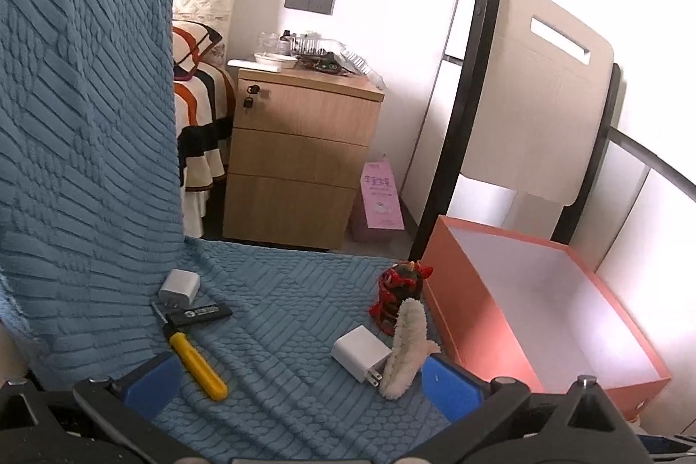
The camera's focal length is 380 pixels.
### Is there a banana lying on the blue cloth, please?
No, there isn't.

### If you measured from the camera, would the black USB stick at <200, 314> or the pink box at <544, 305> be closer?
the black USB stick

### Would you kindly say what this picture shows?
It shows a gripper's view of a yellow-handled screwdriver, white chargers, a fuzzy pale item and a red and black object on a blue cloth, beside an open coral-coloured box.

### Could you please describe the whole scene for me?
A textured blue cloth is spread out in front of the gripper, with several small items and an open box resting on it. Behind it are a wooden cabinet with clutter on top, part of a bed with striped bedding, and a pale panel with a slot in a dark frame. The walls around the room are white.

